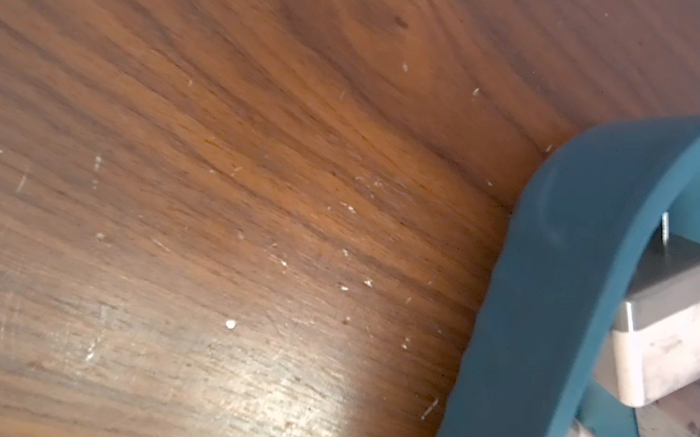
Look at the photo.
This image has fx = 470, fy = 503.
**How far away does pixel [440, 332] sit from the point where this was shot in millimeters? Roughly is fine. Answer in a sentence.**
The camera is 167 mm from pixel [440, 332].

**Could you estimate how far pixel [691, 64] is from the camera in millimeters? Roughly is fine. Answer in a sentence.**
It's 161 mm away.

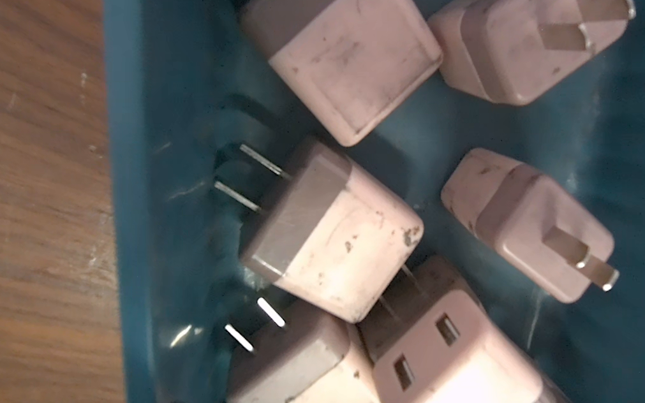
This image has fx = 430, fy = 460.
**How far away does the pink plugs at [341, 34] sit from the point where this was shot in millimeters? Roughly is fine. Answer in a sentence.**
The camera is 109 mm from the pink plugs at [341, 34].

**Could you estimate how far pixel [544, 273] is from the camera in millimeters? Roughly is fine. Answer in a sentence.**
It's 122 mm away.

